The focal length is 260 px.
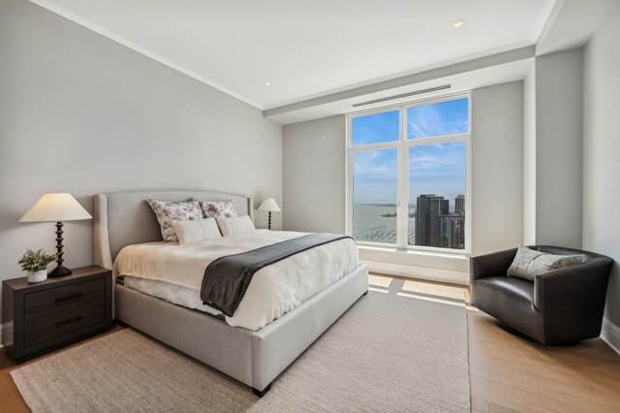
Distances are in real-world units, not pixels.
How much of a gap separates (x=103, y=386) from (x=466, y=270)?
13.5ft

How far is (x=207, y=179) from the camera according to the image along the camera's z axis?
12.8ft

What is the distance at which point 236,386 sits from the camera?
173 centimetres

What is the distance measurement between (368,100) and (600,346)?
3792mm

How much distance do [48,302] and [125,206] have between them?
1087 mm

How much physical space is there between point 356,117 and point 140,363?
15.0ft

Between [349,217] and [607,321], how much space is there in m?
3.32

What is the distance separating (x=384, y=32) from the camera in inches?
107

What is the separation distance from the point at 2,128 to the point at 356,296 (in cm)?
357

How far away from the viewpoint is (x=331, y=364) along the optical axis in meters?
1.95

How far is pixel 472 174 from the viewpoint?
12.6 feet

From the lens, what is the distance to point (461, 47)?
301 centimetres

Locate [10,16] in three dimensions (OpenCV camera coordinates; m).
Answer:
(-2.47, -1.56, 2.17)

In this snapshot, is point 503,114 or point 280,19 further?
point 503,114

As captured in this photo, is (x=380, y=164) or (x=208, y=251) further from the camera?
(x=380, y=164)

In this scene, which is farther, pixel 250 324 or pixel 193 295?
pixel 193 295

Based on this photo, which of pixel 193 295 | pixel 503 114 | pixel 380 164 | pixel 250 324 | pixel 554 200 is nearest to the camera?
pixel 250 324

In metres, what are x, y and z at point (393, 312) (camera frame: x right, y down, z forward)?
(0.91, 1.15, 2.85)

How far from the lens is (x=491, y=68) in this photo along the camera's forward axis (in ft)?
10.4

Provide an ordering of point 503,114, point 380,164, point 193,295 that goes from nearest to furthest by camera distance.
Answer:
point 193,295, point 503,114, point 380,164

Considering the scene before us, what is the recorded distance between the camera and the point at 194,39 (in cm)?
286

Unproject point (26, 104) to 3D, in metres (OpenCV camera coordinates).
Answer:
(-2.44, -0.88, 2.27)

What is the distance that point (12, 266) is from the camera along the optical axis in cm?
220
